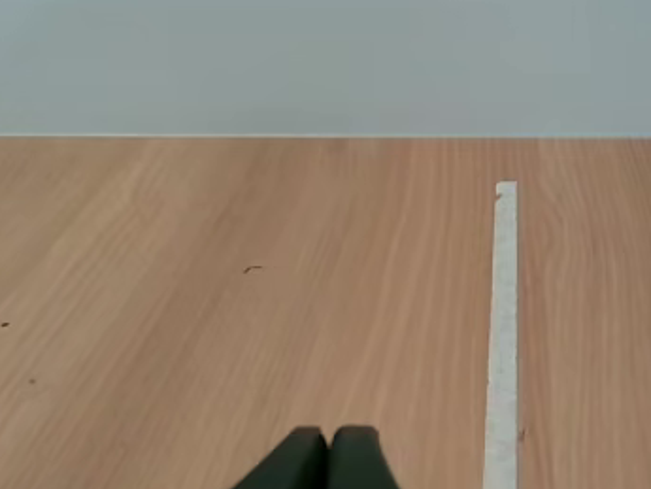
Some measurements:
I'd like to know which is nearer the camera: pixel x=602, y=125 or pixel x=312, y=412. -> pixel x=312, y=412
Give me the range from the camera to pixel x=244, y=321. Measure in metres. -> 0.346 meters
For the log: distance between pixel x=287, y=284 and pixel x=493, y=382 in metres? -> 0.119 meters
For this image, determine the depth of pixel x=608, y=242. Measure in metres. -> 0.361 meters
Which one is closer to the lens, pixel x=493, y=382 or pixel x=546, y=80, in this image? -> pixel x=493, y=382
